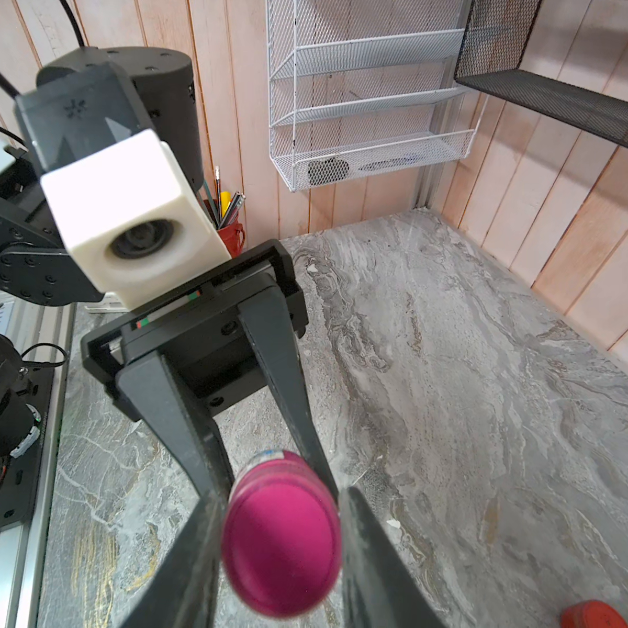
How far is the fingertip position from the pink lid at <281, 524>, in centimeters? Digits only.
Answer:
0.7
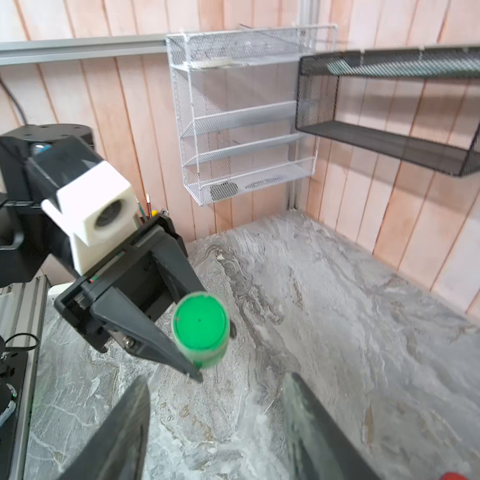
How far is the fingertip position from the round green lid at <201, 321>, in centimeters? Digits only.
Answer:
5.5
